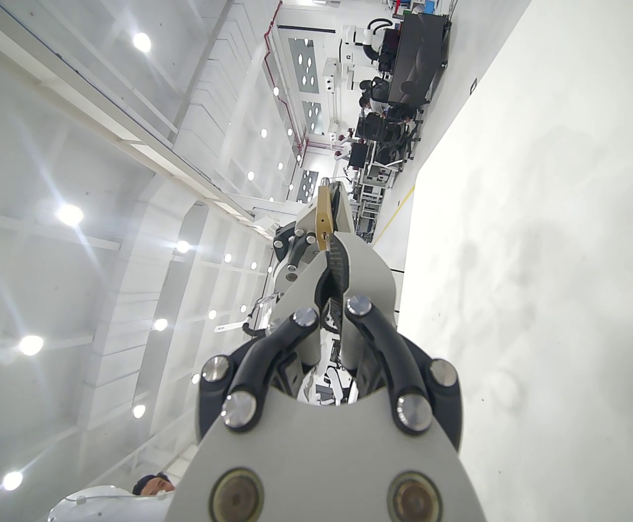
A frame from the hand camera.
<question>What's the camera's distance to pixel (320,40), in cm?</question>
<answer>465 centimetres</answer>
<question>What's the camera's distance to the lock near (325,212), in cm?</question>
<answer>17 centimetres</answer>
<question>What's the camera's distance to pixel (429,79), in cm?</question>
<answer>302 centimetres</answer>
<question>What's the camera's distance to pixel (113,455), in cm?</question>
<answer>297 centimetres</answer>
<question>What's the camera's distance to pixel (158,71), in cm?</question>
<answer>300 centimetres</answer>
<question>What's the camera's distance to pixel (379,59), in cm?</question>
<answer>312 centimetres</answer>
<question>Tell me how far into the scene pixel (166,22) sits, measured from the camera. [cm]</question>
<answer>292 centimetres</answer>
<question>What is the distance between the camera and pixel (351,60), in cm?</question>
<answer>345 centimetres</answer>
